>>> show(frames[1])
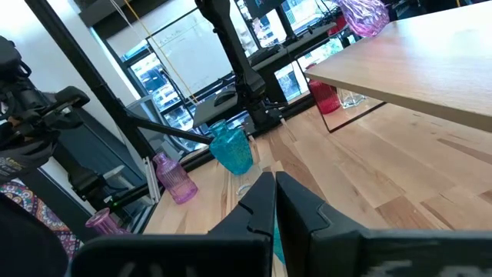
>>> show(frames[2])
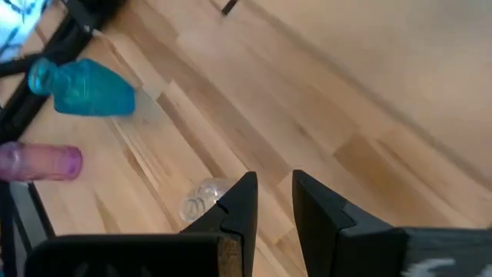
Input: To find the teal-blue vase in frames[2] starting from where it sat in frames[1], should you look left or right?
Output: left
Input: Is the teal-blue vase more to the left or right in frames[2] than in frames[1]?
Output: left
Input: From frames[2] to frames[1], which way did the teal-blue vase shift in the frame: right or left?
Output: right
